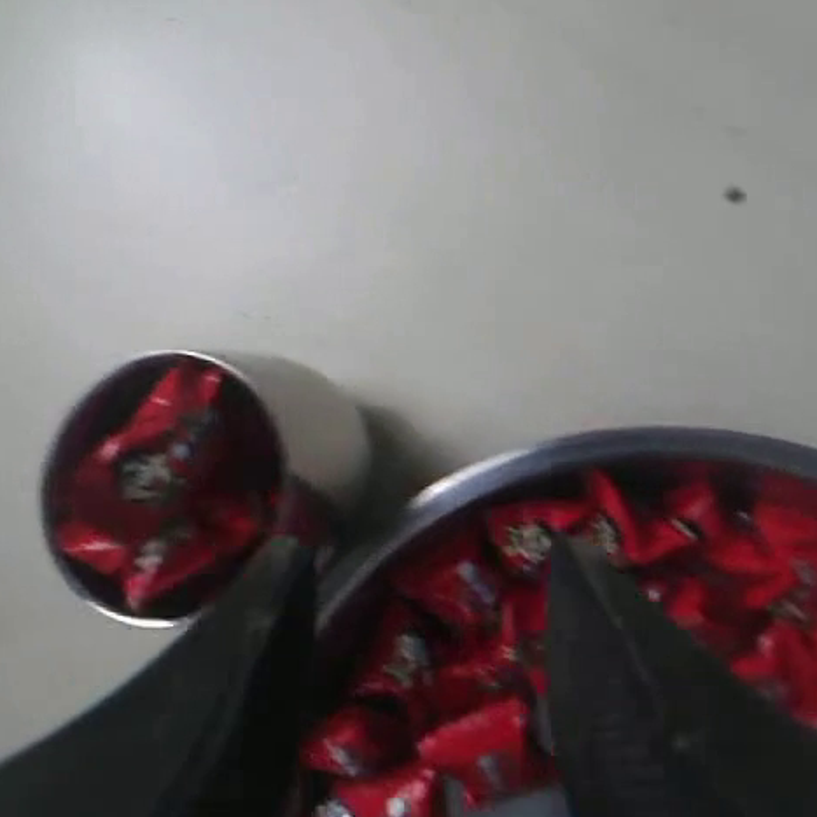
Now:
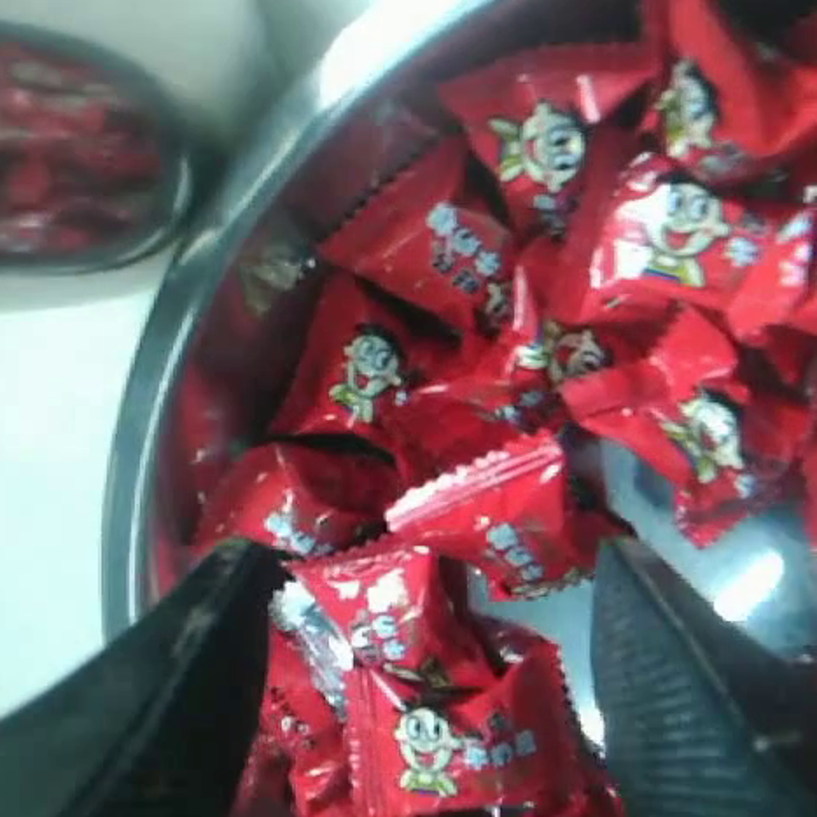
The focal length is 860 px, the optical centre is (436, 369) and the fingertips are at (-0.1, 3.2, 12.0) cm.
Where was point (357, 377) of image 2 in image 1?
[402, 660]
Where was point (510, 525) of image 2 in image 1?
[491, 754]
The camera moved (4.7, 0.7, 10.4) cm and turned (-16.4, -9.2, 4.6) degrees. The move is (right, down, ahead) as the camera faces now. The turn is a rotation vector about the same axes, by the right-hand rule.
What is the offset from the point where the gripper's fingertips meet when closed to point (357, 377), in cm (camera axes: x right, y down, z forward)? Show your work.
Match in image 1: (402, 660)
Lens distortion: small
With the camera's turn undone = (402, 660) rotated by (16.4, 9.2, -4.6) degrees = (552, 401)
Shift in x = 552 - 357 = 195 px
Pixels from centre = 552 - 436 = 116 px
Depth = (focal length × move right - pixels from centre × move ahead) / shift = (860 × 4.7 - 116 × 10.4) / 195 = (4042 - 1206.4) / 195 = 2835.6 / 195 = 14.5 cm
Right of the camera = (x - centre x) × depth / focal length = (357 - 436) × 14.5 / 860 = -1.3 cm
Down from the camera = (y - centre y) × depth / focal length = (377 - 369) × 14.5 / 860 = 0.1 cm
From the fingertips = (right, down, depth) - fingertips = (-1.3, 0.1, 14.5) - (-0.1, 3.2, 12.0) = (-1.2, -3.1, 2.5) cm
Is that point where the fingertips would close? no
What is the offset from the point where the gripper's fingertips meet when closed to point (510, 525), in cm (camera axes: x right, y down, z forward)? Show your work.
Match in image 1: (491, 754)
Lens distortion: small
With the camera's turn undone = (491, 754) rotated by (16.4, 9.2, -4.6) degrees = (643, 481)
Shift in x = 643 - 510 = 133 px
Pixels from centre = 643 - 436 = 207 px
Depth = (focal length × move right - pixels from centre × move ahead) / shift = (860 × 4.7 - 207 × 10.4) / 133 = (4042 - 2152.8) / 133 = 1889.2 / 133 = 14.2 cm
Right of the camera = (x - centre x) × depth / focal length = (510 - 436) × 14.2 / 860 = 1.2 cm
Down from the camera = (y - centre y) × depth / focal length = (525 - 369) × 14.2 / 860 = 2.6 cm
From the fingertips = (right, down, depth) - fingertips = (1.2, 2.6, 14.2) - (-0.1, 3.2, 12.0) = (1.3, -0.6, 2.2) cm
Is that point where the fingertips would close? no
